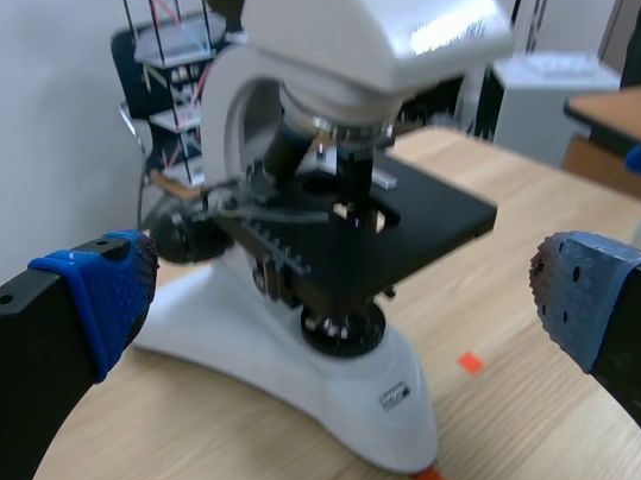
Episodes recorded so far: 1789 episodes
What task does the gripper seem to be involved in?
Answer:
The open gripper seems to be approaching a microscope, perhaps to operate it or handle something on its stage.
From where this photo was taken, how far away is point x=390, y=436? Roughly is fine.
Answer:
I'd estimate 32 cm.
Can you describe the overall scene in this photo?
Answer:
A white microscope with a black stage stands on a light wooden table, framed by two dark gripper fingers with blue tips. Small orange-red marks are on the table, and a dark chair and a wire rack can be seen behind it. A pale wall fills the upper left of the background.
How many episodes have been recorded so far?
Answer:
So far, 1789 episodes have been recorded.
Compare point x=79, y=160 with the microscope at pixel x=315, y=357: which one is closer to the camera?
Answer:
The microscope at pixel x=315, y=357 is nearer.
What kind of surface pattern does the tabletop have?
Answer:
The tabletop has a light wood-grain pattern.
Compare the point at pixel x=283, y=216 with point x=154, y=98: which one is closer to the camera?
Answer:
The point at pixel x=283, y=216, it seems.
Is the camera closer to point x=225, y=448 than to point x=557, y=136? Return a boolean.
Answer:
true
